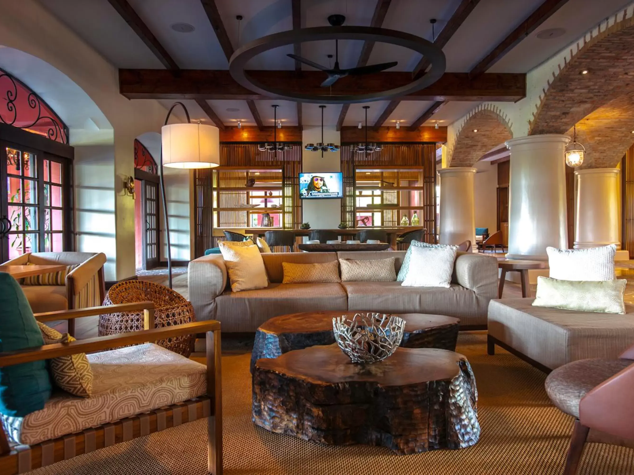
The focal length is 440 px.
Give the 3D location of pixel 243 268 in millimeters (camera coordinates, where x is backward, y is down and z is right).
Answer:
(-3898, 275, -646)

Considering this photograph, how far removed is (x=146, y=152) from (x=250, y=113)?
2.29 meters

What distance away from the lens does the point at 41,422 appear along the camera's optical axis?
1.36 m

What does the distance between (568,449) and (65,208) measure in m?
6.69

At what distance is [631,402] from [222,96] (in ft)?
21.1

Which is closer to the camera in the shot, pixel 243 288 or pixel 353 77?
pixel 243 288

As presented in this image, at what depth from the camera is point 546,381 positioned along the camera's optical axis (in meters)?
1.79

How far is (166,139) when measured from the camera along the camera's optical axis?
3885 millimetres

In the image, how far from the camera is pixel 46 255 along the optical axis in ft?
14.6

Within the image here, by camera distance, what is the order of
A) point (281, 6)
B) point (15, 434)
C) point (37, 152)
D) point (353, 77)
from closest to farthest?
point (15, 434), point (281, 6), point (37, 152), point (353, 77)

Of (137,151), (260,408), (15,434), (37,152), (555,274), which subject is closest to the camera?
(15,434)

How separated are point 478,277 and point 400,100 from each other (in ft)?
16.9

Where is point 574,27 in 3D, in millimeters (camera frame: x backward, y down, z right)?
(-5133, -2477, 3043)

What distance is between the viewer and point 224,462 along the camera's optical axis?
6.14 ft

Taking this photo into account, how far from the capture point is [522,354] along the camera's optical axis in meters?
2.75

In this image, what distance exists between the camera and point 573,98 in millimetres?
6231

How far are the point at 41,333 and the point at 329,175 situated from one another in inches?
369

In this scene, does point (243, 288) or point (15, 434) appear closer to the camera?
point (15, 434)

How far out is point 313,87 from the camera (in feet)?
21.6

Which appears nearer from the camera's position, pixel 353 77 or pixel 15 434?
pixel 15 434

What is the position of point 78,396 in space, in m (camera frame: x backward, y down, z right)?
(-1.47, 0.52, -0.78)

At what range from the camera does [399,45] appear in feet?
13.9

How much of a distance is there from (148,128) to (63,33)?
8.97 ft
